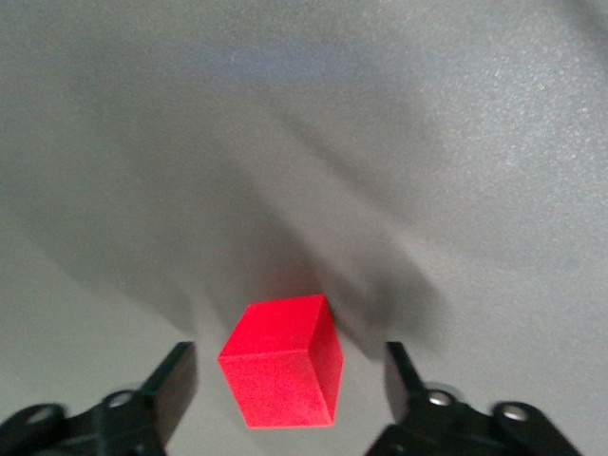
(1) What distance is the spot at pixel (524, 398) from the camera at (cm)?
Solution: 15.5 cm
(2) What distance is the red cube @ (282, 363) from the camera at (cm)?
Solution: 12.6 cm
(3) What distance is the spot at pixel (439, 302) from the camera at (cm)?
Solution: 14.6 cm
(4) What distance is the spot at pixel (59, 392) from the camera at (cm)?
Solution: 21.3 cm
